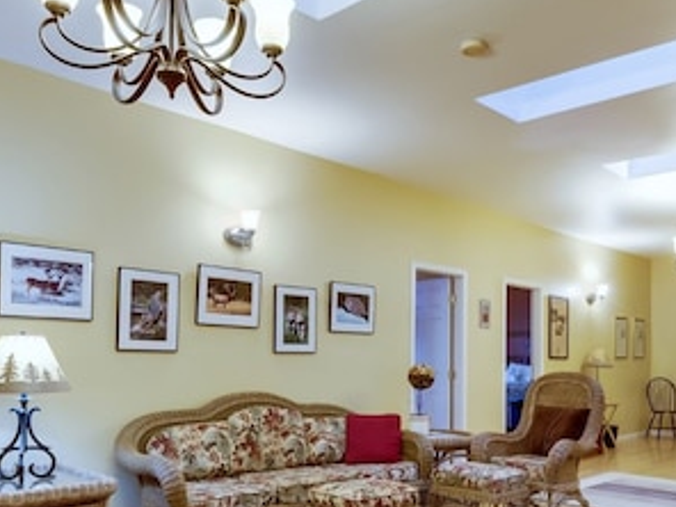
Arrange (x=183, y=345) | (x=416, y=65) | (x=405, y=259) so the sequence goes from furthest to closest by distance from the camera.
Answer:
1. (x=405, y=259)
2. (x=183, y=345)
3. (x=416, y=65)

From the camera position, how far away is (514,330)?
849 cm

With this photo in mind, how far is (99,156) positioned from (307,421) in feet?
7.72

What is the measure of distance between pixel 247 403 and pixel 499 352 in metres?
3.61

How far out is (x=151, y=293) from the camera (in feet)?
14.9

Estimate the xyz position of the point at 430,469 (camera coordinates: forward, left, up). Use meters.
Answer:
(4.73, -0.69, -1.62)

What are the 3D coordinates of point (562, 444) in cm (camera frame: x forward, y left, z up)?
(477, -170, -144)

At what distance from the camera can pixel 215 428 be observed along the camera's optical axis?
4.45 metres

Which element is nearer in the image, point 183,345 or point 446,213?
point 183,345

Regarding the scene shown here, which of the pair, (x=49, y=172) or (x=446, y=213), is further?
(x=446, y=213)

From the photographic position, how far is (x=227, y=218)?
5.05m

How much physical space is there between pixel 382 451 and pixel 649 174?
11.8ft

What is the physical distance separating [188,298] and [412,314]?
2.44 meters

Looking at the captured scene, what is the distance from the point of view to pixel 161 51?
236cm

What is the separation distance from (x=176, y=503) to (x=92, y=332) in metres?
1.33

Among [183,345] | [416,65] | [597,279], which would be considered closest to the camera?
[416,65]

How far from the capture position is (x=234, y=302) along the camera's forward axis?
4980 mm

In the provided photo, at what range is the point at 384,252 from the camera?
6228 millimetres

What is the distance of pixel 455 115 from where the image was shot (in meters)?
4.69

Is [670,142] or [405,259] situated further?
[405,259]

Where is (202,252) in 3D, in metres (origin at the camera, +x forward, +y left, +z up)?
(4.87, 0.97, -0.02)

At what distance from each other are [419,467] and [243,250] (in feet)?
6.92

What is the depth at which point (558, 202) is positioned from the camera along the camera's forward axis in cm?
706
